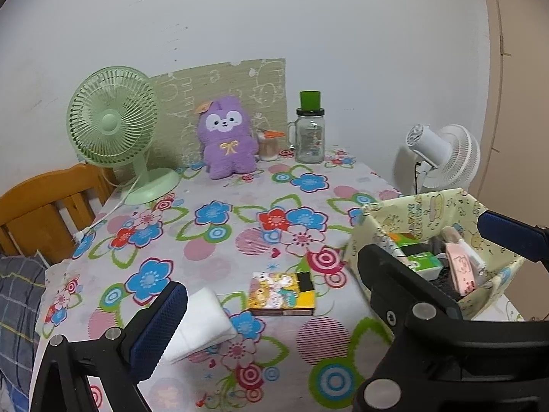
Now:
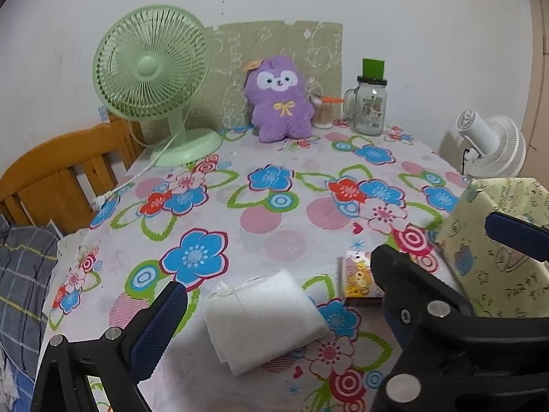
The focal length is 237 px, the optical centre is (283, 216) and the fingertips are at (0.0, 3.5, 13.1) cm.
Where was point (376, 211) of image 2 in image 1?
[296, 236]
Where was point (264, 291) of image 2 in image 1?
[191, 304]
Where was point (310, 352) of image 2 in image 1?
[223, 349]
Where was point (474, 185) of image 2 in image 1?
[363, 210]
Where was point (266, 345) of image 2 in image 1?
[190, 343]
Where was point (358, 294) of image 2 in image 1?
[257, 305]
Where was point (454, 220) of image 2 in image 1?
[353, 241]
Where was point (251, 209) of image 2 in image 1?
[193, 241]
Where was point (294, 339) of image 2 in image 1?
[210, 339]
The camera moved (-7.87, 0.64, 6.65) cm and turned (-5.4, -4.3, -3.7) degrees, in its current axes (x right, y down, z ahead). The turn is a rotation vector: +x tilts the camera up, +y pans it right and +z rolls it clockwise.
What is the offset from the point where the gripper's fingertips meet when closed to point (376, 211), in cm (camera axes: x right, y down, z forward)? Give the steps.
Match in image 1: (296, 236)
Lens distortion: too large to triangulate
Depth by eye: about 30.3 cm
Right of the camera: about 12.6 cm
Down from the camera: about -0.7 cm
Offset = (right, down, depth) - fingertips = (12.6, -0.7, 30.3) - (0.0, 3.5, 13.1) = (12.6, -4.2, 17.2) cm
Between the fingers? no
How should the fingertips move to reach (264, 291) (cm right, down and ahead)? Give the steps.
Match in image 1: (191, 304)
Lens distortion: too large to triangulate
Depth by eye: about 19.3 cm
Right of the camera: about -1.6 cm
Down from the camera: about 6.4 cm
Offset = (right, down, depth) - fingertips = (-1.6, 6.4, 19.3) - (0.0, 3.5, 13.1) = (-1.6, 2.9, 6.2) cm
Between the fingers? no
